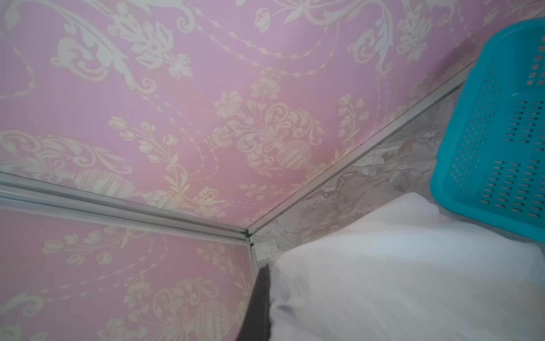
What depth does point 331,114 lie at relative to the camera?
1.296 ft

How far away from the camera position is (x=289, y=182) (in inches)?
20.86

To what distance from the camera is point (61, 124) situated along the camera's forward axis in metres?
0.28

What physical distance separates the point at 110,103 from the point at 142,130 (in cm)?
5.3

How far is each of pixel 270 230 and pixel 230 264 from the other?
15.3cm

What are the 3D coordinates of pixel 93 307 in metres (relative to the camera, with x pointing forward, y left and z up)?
(0.313, 0.291, -0.214)

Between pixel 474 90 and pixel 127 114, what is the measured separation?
514mm

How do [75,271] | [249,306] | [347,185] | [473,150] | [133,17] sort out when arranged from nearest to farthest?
[249,306] < [133,17] < [473,150] < [75,271] < [347,185]

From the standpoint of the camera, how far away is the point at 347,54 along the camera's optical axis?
313 millimetres

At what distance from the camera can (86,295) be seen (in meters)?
0.31

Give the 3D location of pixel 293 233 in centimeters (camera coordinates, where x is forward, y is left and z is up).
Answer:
(50.9, -6.2, -16.5)

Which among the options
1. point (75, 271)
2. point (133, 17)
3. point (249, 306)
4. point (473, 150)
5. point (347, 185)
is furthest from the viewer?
point (347, 185)

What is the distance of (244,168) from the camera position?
0.44m

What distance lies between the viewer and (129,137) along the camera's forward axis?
0.32 metres

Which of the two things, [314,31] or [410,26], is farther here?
[410,26]

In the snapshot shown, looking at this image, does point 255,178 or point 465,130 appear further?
point 255,178

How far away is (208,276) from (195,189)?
222 millimetres

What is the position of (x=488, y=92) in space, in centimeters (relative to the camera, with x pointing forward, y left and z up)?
(29.1, -33.4, 10.8)

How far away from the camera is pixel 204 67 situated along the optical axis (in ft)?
0.90

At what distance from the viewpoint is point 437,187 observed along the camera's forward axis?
0.868ft

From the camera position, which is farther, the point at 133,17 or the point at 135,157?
the point at 135,157

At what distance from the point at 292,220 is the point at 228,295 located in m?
0.25

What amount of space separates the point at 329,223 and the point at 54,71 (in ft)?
1.71
